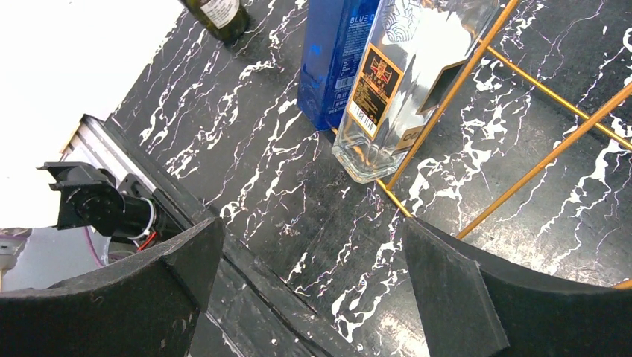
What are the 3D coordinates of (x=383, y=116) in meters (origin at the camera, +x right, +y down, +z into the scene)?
(0.057, -0.056, 0.275)

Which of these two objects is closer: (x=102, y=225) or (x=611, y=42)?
(x=611, y=42)

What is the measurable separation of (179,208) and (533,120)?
0.475 m

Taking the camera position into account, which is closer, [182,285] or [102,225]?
[182,285]

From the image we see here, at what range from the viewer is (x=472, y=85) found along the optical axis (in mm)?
361

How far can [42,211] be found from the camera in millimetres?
362

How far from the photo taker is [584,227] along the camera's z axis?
0.286m

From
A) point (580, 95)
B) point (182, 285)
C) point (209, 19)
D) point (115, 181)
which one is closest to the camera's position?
point (182, 285)

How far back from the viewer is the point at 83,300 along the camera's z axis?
0.198ft

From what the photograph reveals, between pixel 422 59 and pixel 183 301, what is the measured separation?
8.59 inches

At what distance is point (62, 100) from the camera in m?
0.613

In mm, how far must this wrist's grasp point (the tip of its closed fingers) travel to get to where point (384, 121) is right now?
161

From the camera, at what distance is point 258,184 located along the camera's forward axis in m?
0.444

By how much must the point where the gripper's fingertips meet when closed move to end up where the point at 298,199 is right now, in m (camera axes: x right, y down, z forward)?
(-0.015, 0.005, 0.263)

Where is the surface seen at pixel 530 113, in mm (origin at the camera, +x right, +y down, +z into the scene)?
(219, -70, 328)

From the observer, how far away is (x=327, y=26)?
0.297m

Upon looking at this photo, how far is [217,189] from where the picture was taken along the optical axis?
47.2cm

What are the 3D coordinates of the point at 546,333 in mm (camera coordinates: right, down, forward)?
(41, 27, 57)

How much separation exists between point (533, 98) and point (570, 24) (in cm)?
9.0

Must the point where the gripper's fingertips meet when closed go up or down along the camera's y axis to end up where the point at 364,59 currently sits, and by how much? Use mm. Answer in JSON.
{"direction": "up", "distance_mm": 122}

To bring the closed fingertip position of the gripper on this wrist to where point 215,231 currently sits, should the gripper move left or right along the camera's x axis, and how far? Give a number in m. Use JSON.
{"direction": "left", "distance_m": 0.035}

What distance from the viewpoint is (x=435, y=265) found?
0.108m

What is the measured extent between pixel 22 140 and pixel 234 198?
472 millimetres

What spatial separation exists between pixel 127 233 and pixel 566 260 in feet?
1.707

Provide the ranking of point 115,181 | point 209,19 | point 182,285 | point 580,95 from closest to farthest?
point 182,285
point 580,95
point 209,19
point 115,181

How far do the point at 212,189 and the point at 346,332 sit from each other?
27.2 centimetres
